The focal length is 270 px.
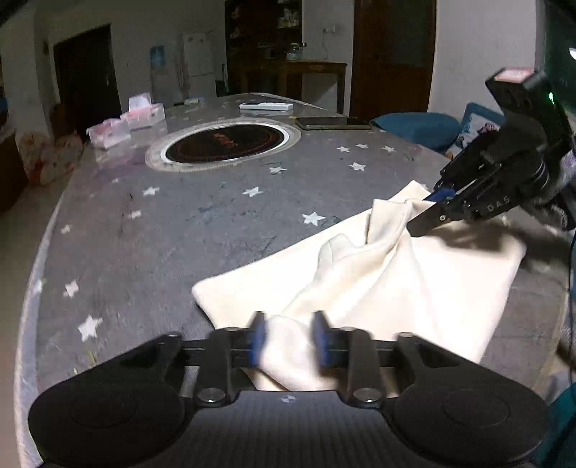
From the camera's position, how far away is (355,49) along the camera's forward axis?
190.2 centimetres

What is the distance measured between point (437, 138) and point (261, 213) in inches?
56.00

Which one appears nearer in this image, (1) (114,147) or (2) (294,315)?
(2) (294,315)

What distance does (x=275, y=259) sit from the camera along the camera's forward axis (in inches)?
8.35

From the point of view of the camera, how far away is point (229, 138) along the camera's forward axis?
506mm

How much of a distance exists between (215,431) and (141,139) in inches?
27.91

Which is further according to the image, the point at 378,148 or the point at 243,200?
the point at 378,148

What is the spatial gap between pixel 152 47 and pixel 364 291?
16.566 ft

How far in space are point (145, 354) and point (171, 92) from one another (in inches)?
197.66

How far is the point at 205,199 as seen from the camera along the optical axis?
0.312m

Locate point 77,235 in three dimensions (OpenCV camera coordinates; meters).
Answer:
(-0.275, -0.023, 0.267)

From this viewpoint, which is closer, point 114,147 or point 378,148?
point 378,148

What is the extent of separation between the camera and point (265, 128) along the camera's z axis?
54.8 centimetres

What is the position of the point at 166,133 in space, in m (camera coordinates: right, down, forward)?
(-0.310, -0.303, 0.575)

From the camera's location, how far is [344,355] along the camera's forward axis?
3.90 inches

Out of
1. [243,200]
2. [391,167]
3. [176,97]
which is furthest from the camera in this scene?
[176,97]

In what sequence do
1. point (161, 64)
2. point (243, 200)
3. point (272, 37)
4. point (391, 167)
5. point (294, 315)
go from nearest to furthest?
point (294, 315) < point (243, 200) < point (391, 167) < point (272, 37) < point (161, 64)

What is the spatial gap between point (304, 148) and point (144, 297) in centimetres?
35.3

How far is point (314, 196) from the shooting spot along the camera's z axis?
0.311 meters

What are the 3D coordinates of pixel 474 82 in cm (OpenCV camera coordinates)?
(127.1, -117.6, 121.6)

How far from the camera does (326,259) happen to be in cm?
19.6

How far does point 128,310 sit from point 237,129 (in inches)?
19.21

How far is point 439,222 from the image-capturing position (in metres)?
0.212
